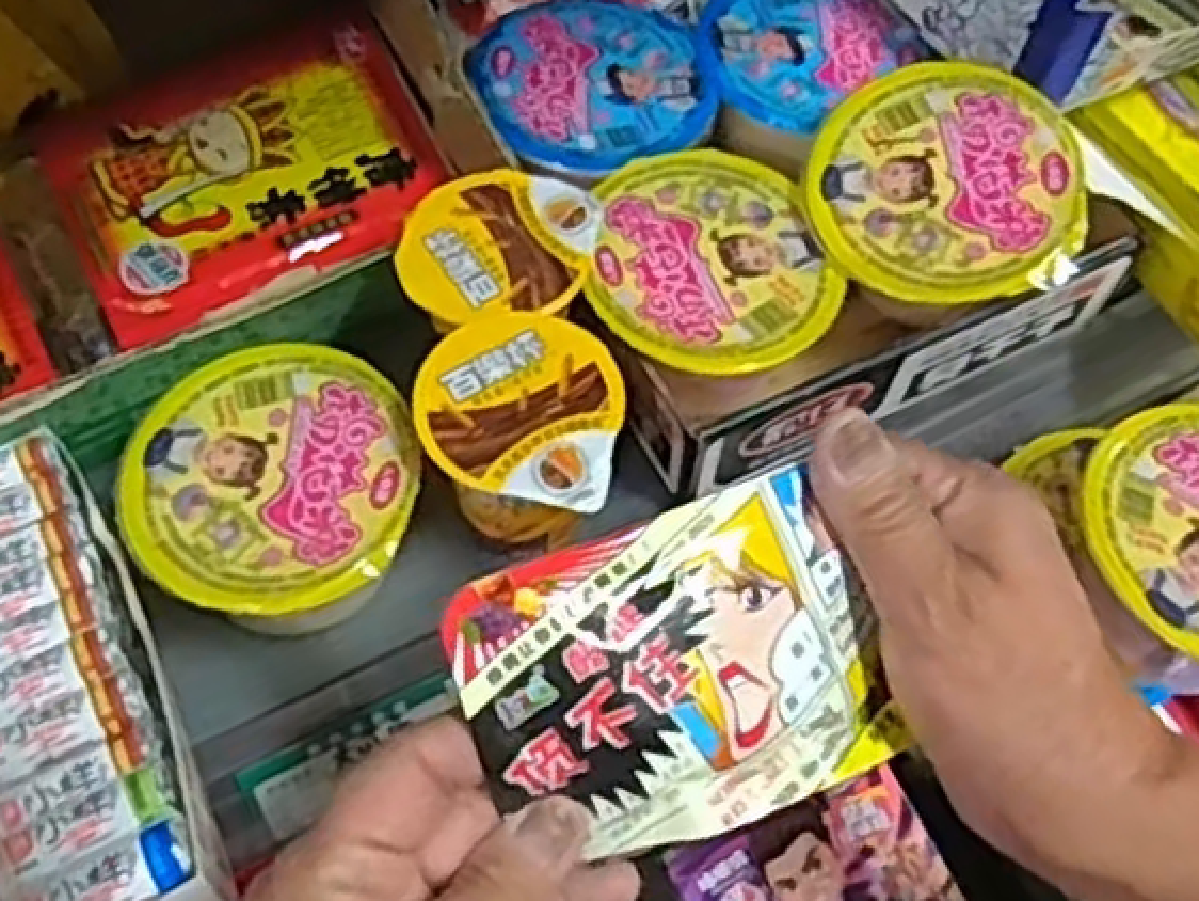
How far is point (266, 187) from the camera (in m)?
0.516
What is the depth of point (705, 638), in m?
0.312
